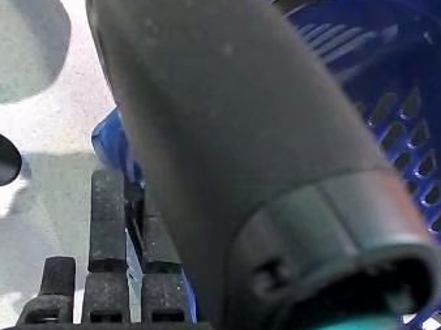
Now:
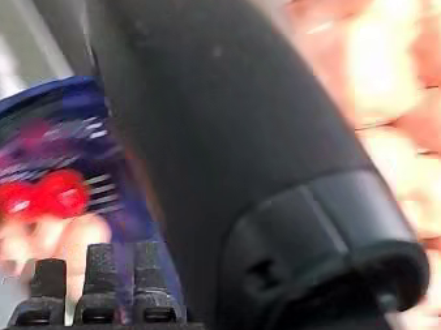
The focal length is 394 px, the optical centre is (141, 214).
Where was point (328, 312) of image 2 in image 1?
on the gripper
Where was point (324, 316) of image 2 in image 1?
on the gripper
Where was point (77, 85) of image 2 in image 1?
out of view
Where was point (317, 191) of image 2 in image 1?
on the gripper
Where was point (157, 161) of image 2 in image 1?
on the gripper
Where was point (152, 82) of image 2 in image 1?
on the gripper
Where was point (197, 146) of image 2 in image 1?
on the gripper
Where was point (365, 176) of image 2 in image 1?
on the gripper
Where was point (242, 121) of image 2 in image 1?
on the gripper
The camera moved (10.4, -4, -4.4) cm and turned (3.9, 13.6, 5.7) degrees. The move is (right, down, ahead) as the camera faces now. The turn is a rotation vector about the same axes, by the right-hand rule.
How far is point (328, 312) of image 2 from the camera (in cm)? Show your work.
Same point in image 1: it moves with the camera, so can't triangulate
Depth ≈ 5.8 cm
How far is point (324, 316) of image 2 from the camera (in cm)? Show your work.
Same point in image 1: it moves with the camera, so can't triangulate
Depth ≈ 5.9 cm
